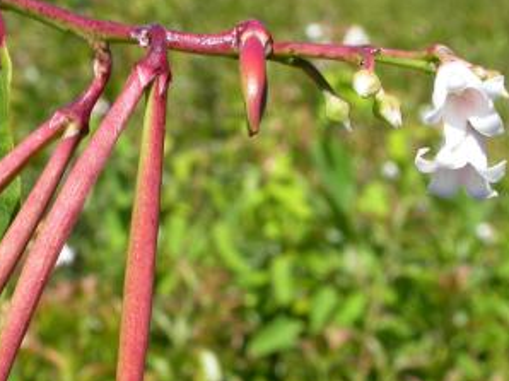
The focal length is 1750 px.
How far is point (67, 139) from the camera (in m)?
0.208
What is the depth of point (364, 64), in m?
0.217
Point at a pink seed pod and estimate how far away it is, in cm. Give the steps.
Location: (253, 70)
Edges: (253, 21), (255, 134)
Size in the image = √((255 - 253)² + (134 - 21)²) = 113 px
True size ≈ 1.3 cm
Distance = focal length × true size / size in the image = 1750 × 1.3 / 113 = 20.1 cm
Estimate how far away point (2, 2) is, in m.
0.225
